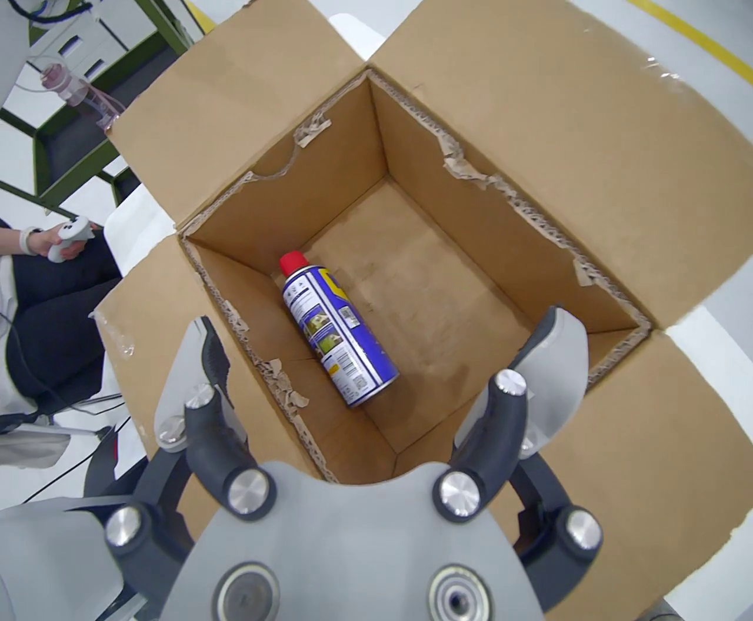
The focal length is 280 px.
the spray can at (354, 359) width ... 6.2 centimeters.
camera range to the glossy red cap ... 34.0 centimeters.
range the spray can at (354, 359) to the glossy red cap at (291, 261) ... 14.3 centimeters.
